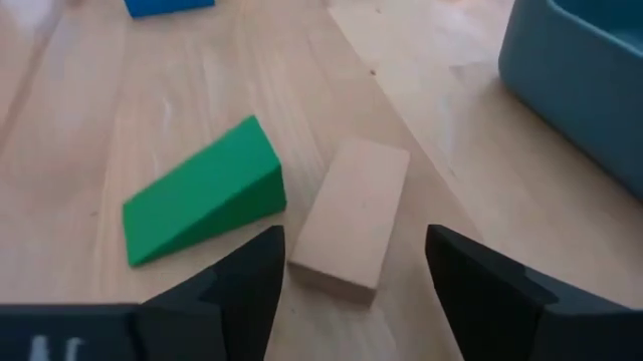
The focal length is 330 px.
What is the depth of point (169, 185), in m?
0.122
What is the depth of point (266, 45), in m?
0.206
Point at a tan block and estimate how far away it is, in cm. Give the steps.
Location: (351, 218)
Edge pixels: (311, 208), (392, 229)
Size in the image = √((392 − 311)² + (229 − 208)²) = 84 px
Real size ≈ 2.8 cm
Depth = focal length × real size / size in the image = 330 × 2.8 / 84 = 11.0 cm
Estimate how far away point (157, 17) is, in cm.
22.8
